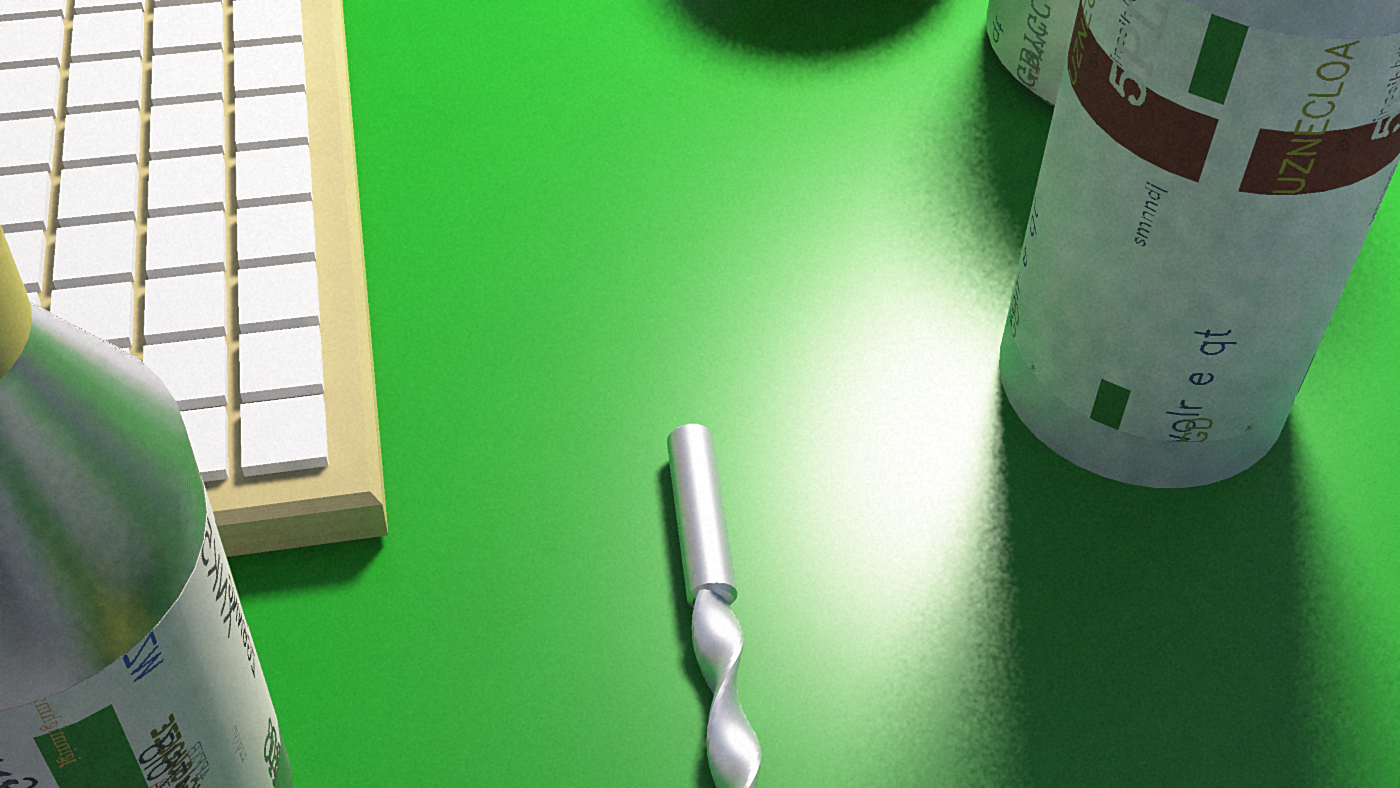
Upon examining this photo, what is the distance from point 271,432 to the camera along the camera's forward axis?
0.336 m

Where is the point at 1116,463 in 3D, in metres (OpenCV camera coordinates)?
(0.085, 0.014, 0.351)

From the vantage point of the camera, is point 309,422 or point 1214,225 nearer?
point 1214,225

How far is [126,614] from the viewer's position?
0.225 metres

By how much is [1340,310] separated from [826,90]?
0.135 m

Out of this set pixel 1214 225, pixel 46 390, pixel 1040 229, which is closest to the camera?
pixel 46 390

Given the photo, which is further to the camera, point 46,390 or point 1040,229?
point 1040,229

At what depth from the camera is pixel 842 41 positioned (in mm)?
448

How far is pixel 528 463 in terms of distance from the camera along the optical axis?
0.354 m

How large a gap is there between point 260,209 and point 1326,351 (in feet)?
0.774

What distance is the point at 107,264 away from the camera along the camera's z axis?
0.365 m

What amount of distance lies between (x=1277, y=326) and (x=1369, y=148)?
4.2 cm

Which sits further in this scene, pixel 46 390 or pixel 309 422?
pixel 309 422

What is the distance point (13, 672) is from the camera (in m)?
0.218

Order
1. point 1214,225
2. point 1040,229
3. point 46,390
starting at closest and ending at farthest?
1. point 46,390
2. point 1214,225
3. point 1040,229

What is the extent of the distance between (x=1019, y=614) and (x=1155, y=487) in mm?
45

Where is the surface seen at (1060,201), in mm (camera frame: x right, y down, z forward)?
(68, -36, 324)

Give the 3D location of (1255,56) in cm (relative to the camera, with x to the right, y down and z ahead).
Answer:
(8.8, -5.3, 27.3)

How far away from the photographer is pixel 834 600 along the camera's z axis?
333 millimetres

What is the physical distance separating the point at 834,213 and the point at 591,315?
0.065 meters

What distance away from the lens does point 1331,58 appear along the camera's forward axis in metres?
0.271

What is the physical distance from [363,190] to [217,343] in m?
0.070

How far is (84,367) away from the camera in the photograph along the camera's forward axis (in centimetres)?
22.2
